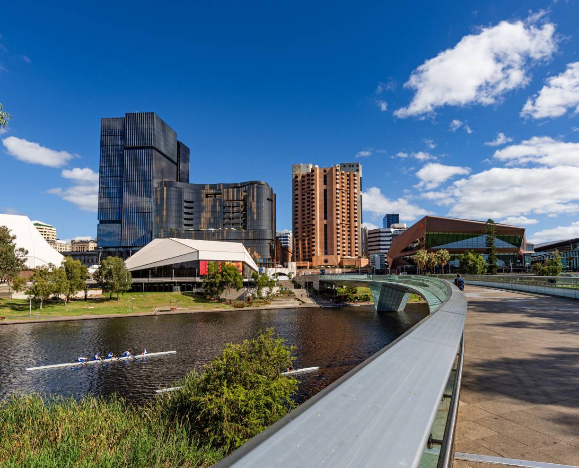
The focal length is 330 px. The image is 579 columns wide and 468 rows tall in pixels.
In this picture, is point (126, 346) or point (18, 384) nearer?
point (18, 384)

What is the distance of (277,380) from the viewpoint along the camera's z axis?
19.7 metres

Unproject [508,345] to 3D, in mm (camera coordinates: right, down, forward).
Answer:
(6452, 3285, 9828)

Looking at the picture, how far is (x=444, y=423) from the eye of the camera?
3.66 metres

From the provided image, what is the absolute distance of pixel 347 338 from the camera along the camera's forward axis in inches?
1908

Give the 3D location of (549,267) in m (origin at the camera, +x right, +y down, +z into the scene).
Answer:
(50.16, 6.53, 64.31)

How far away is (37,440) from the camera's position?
13.8m

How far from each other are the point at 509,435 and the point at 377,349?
38339mm

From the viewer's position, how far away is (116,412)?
18.3 metres

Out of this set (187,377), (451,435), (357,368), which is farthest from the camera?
(187,377)

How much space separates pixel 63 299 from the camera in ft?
246

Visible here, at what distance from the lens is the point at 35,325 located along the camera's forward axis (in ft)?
179

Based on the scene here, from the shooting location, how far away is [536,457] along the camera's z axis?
3912mm

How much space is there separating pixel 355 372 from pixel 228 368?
17.8 meters

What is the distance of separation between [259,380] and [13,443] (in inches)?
424

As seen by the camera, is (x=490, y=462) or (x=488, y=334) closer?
(x=490, y=462)

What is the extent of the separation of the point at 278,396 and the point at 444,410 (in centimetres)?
1677

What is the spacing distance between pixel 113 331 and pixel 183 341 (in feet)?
46.4

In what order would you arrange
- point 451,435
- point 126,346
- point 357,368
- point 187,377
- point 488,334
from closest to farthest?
1. point 357,368
2. point 451,435
3. point 488,334
4. point 187,377
5. point 126,346

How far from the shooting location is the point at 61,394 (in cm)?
2670

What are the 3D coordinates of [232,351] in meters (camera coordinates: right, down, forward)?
(-3.31, 6.78, 19.22)

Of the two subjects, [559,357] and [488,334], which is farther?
[488,334]

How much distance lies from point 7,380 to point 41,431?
22391 millimetres
